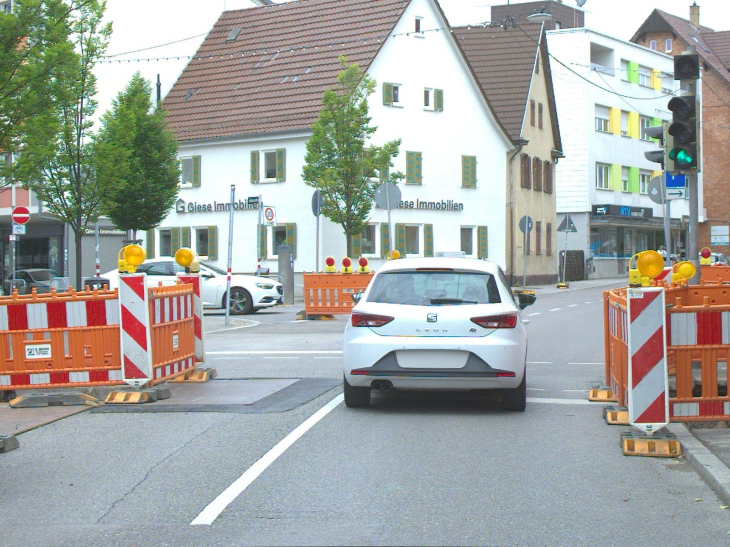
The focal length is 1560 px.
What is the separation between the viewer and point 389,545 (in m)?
8.21

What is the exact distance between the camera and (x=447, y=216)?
180ft

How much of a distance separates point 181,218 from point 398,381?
43122 millimetres

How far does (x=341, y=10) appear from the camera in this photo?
56.5 m

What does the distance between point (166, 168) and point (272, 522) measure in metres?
39.6

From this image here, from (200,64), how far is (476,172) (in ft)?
39.0

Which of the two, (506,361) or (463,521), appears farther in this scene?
(506,361)

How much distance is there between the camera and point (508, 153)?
5712cm

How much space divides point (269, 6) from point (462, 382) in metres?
50.2

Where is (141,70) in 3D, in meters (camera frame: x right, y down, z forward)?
(-8.27, -7.47, 57.79)

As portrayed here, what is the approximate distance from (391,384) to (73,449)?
3.14m

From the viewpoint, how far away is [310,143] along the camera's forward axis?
170ft

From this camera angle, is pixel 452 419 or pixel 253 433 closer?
pixel 253 433

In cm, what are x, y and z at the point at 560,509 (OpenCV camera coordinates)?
(117, 141, 938)

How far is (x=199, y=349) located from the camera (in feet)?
56.7

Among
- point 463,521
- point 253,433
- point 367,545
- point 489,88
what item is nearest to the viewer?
point 367,545

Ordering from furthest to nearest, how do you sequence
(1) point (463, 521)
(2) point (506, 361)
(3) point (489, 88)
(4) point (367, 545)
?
(3) point (489, 88), (2) point (506, 361), (1) point (463, 521), (4) point (367, 545)

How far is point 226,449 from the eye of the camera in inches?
473

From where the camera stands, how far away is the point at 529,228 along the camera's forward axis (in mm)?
63133

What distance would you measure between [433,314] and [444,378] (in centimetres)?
59

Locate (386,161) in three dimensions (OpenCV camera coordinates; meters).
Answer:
(0.66, -3.38, 47.25)

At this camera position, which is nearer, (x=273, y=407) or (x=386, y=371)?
(x=386, y=371)

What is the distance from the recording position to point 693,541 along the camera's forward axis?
8.47 m
